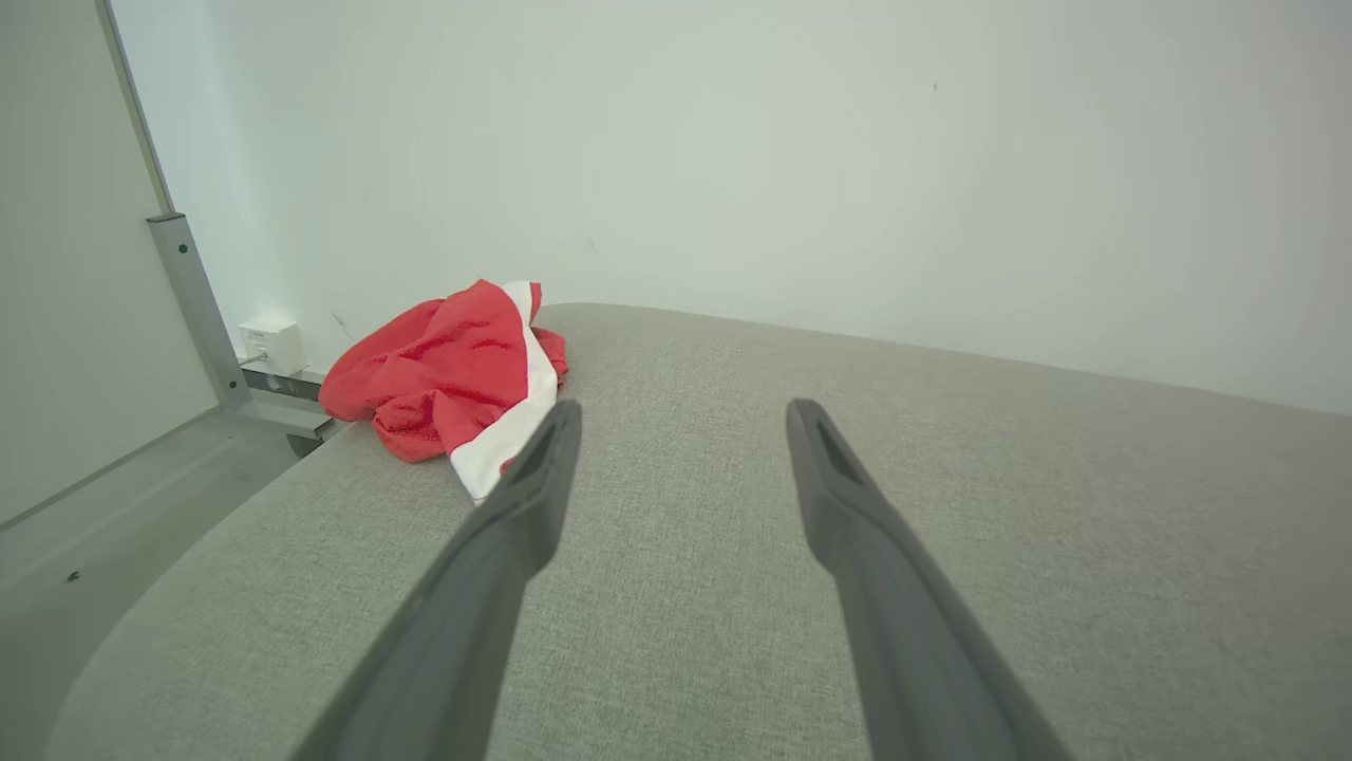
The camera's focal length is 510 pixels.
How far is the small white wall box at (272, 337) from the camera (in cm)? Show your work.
Real size ≈ 11.3 cm
Endpoints: (264, 315), (286, 376)
Size in the image = √((286 - 264)² + (376 - 315)²) = 65 px
Depth = focal length · real size / size in the image = 510 · 11.3 / 65 = 88.7 cm
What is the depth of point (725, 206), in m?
0.66
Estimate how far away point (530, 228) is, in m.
0.73
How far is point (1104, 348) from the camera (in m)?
0.64
